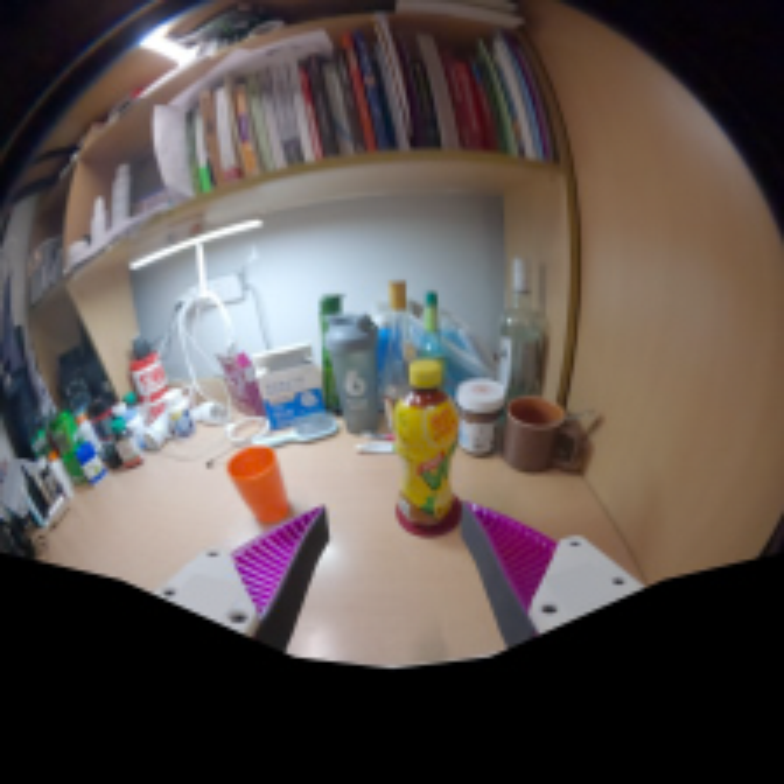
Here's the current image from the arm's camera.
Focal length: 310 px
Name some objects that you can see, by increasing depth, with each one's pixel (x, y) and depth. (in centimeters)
- yellow bottle: [425, 421]; 29.0 cm
- brown mug: [540, 435]; 40.5 cm
- orange plastic cup: [253, 470]; 40.5 cm
- clear glass bottle: [523, 327]; 47.9 cm
- gray shaker bottle: [351, 337]; 49.3 cm
- green bottle: [330, 306]; 55.9 cm

